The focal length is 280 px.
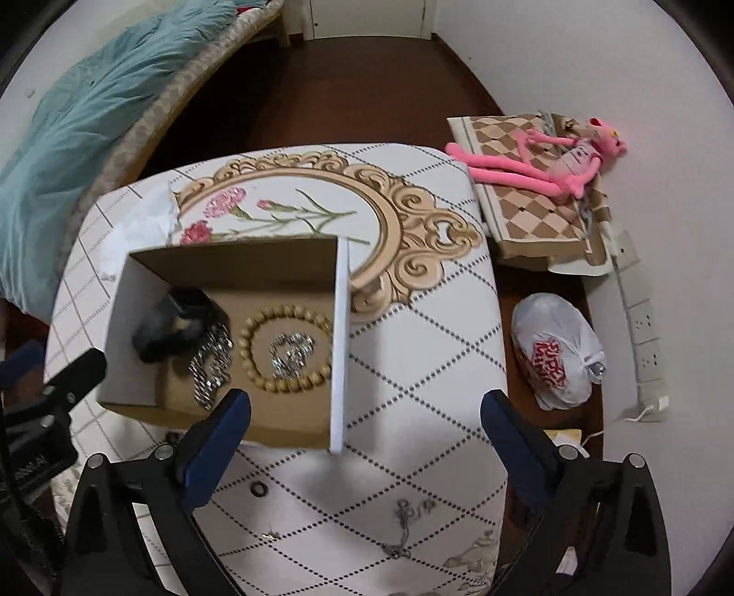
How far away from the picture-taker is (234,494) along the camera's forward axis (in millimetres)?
171

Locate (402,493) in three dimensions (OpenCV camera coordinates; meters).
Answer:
(0.027, 0.133, 0.175)

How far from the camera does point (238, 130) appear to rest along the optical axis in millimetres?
910

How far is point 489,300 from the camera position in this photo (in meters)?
0.220

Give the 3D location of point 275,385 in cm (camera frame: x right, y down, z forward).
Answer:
(-6.5, 5.3, 19.4)

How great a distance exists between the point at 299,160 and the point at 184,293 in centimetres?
18.4

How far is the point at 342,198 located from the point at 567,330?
22.02 inches

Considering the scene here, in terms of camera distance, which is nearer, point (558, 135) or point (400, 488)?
point (400, 488)

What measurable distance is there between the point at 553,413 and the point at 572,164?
614mm

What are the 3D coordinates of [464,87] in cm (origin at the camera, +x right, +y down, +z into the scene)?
(51.2, -115.8, 104.8)

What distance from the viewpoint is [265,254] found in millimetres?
174

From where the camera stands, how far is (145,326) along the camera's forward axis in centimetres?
15.7

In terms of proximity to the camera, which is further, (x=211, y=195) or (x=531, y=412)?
(x=531, y=412)

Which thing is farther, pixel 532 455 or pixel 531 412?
pixel 531 412

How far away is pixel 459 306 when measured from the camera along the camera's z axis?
0.717 ft

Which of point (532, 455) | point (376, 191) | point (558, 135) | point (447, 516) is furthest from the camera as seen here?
point (558, 135)

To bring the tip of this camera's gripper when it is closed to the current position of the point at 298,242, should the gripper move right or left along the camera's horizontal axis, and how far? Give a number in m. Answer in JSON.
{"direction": "left", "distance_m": 0.040}

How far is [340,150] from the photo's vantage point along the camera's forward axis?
272 mm

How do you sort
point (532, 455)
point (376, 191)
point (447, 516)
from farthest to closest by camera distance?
point (376, 191), point (447, 516), point (532, 455)

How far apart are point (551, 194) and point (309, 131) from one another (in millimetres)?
846

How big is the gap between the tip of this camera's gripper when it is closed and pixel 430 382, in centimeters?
8.8

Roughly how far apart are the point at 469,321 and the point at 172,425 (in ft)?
0.742

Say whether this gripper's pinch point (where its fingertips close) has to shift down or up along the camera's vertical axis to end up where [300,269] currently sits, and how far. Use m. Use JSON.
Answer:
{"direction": "up", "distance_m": 0.066}

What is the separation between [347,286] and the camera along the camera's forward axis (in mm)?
151

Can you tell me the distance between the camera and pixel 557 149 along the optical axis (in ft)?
1.708

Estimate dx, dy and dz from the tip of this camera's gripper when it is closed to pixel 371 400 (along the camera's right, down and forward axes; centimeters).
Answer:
(0.4, 2.7, 6.8)

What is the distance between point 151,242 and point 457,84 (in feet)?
5.076
